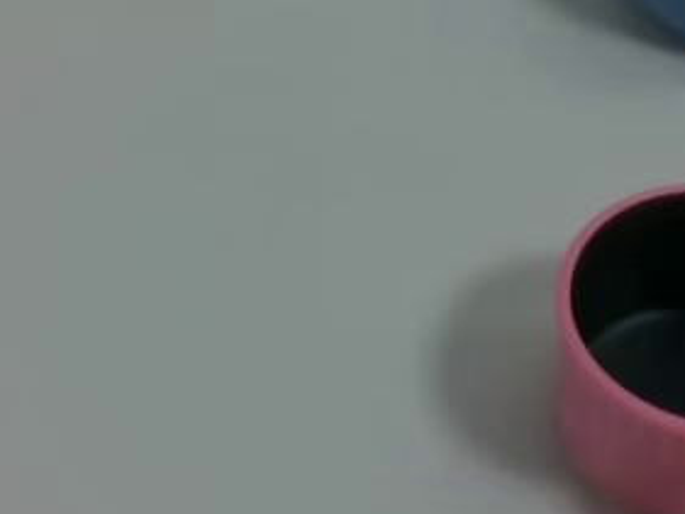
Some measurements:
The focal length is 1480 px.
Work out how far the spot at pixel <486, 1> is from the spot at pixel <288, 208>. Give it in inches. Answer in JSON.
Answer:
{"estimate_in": 5.0}
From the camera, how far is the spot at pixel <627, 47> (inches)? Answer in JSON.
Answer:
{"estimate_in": 21.3}
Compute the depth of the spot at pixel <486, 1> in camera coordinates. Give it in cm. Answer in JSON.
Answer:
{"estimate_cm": 55.9}
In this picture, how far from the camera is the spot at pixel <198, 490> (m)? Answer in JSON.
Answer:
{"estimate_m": 0.420}
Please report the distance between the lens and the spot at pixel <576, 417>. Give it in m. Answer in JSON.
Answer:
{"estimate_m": 0.405}
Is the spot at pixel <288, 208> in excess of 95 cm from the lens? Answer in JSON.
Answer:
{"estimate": false}
